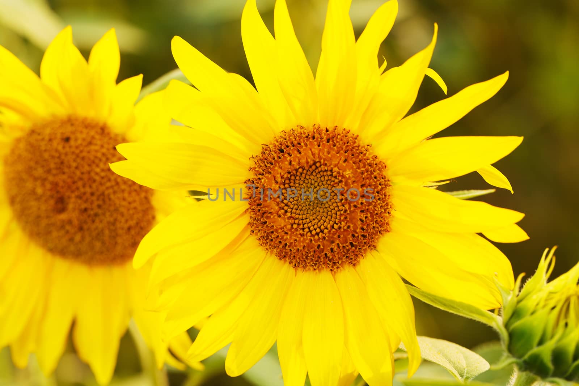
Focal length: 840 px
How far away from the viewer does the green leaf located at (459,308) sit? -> It's about 45.0 cm away.
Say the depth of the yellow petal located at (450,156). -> Its depth is about 43.4 cm.
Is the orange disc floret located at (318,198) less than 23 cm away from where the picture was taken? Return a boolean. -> False
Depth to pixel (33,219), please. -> 55.6 cm, roughly.
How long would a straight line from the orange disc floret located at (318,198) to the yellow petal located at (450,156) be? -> Roughly 8.3 cm.
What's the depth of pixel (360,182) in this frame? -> Approximately 46.6 cm.
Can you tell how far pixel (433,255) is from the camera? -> Roughly 45.7 cm.
